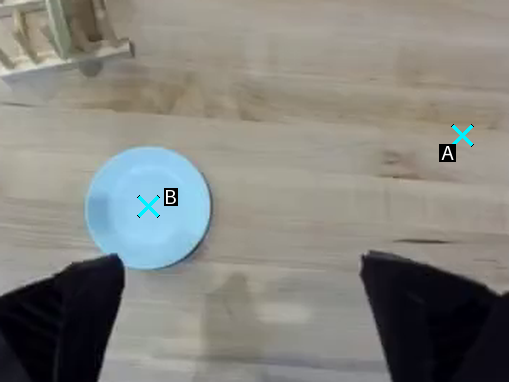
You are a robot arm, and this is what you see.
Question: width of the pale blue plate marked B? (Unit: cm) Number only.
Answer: 11.7

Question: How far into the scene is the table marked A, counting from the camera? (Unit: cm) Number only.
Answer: 49.9

